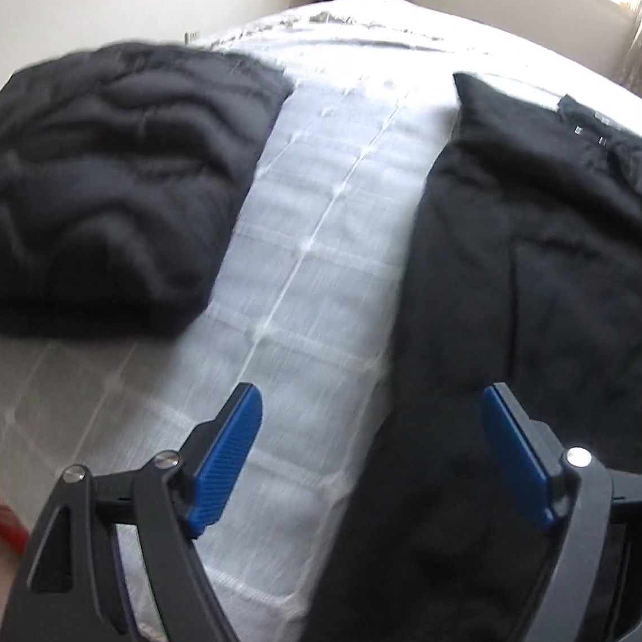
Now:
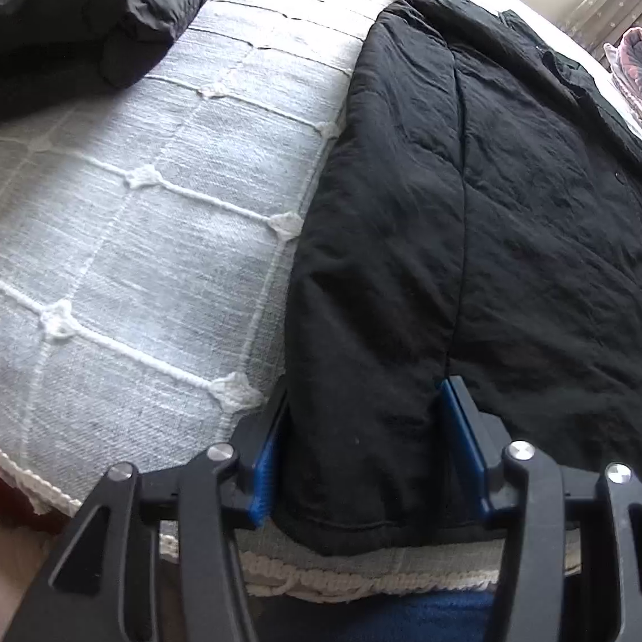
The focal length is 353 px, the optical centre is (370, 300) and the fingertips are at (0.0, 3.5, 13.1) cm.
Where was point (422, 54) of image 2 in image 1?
[473, 233]
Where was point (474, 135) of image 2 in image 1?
[524, 356]
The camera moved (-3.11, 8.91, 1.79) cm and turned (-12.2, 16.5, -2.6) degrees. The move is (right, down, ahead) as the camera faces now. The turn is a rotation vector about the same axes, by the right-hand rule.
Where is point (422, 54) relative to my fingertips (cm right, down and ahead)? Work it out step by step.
Same point in image 1: (473, 233)
Lens distortion: too large to triangulate
Depth by eye ≈ 20.8 cm
Right of the camera ≈ 3.7 cm
Down from the camera ≈ -17.9 cm
From the fingertips = (right, down, depth) - fingertips = (3.7, -17.9, 20.8) - (0.0, 3.5, 13.1) = (3.7, -21.4, 7.7) cm
Between the fingers? no
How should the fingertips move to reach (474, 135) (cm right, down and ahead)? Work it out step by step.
Same point in image 1: (524, 356)
Lens distortion: too large to triangulate
Depth by eye ≈ 18.6 cm
Right of the camera ≈ 6.1 cm
Down from the camera ≈ -9.8 cm
From the fingertips = (right, down, depth) - fingertips = (6.1, -9.8, 18.6) - (0.0, 3.5, 13.1) = (6.1, -13.3, 5.5) cm
Between the fingers? no
